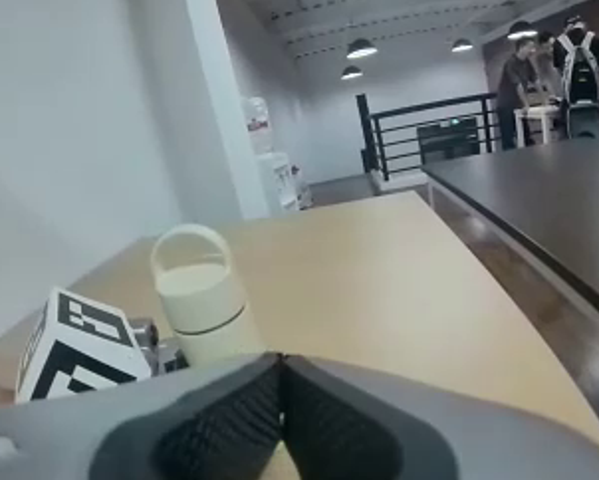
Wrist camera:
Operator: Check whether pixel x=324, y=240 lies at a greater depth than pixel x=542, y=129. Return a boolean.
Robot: False
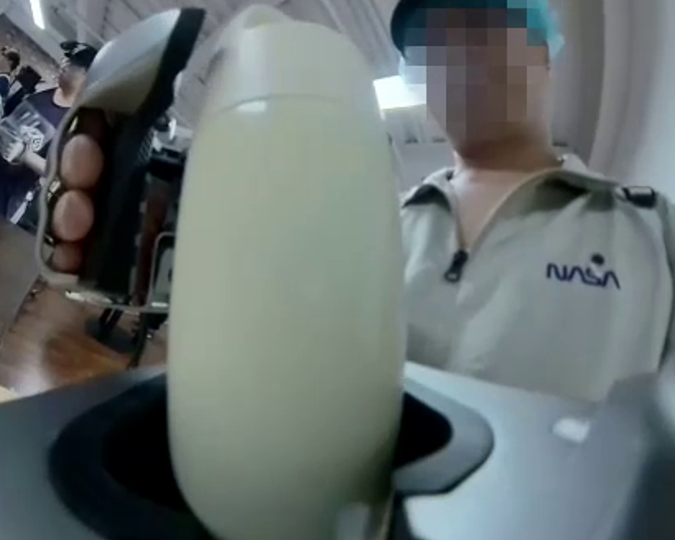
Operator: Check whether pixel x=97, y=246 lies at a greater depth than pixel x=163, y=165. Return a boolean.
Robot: False
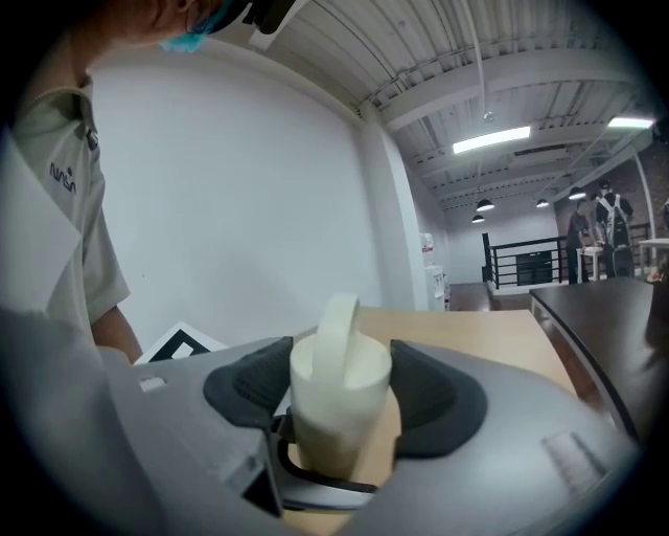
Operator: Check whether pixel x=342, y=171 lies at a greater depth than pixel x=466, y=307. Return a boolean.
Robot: False
